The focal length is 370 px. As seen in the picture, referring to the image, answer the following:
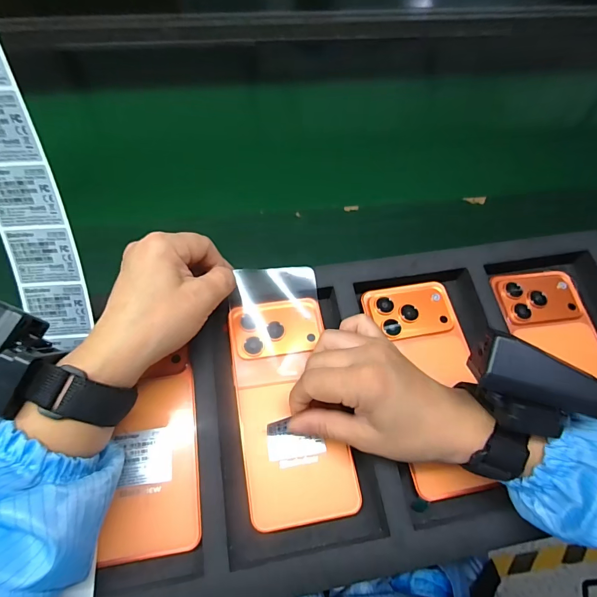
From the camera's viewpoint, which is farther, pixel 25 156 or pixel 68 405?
pixel 25 156

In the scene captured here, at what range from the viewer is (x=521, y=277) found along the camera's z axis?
0.329m

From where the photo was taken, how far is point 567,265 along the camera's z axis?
13.96 inches

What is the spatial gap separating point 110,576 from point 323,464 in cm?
14.8

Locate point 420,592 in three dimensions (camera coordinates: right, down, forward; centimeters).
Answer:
(13.5, 32.7, 39.8)

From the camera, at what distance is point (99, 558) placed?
0.218 meters

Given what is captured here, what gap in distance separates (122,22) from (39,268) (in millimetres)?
663

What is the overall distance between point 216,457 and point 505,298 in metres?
0.267

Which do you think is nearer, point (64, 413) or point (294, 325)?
point (64, 413)

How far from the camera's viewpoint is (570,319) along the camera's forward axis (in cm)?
32.0

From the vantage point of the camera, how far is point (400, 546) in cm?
22.8

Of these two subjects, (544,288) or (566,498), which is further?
(544,288)

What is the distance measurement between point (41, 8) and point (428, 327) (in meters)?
1.322

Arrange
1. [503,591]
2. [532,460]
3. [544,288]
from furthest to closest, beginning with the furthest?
1. [503,591]
2. [544,288]
3. [532,460]

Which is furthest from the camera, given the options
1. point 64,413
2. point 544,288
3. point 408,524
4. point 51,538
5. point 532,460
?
point 544,288

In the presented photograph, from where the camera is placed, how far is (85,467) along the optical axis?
0.203m

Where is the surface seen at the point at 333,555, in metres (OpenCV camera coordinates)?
(0.022, 0.159, 0.222)

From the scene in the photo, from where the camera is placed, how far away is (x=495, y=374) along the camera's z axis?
0.668 ft

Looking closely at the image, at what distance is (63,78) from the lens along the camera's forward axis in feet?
4.161

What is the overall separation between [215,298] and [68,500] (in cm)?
13.3

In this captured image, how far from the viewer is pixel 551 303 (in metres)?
0.325

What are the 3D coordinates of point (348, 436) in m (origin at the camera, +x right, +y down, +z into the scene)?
(0.032, 0.089, 0.235)

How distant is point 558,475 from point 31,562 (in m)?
0.273
